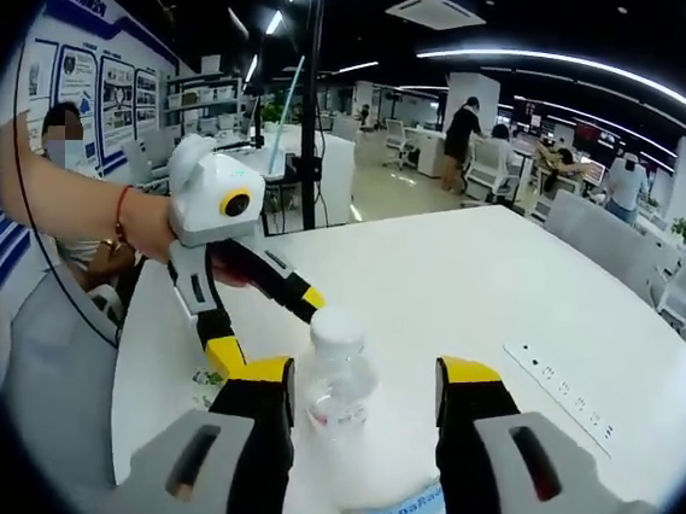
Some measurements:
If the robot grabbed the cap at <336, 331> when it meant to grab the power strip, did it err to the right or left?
left
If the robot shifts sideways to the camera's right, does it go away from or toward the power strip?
toward
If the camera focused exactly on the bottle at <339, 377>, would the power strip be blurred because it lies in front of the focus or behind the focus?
behind the focus
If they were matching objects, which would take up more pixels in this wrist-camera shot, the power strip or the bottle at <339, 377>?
the bottle
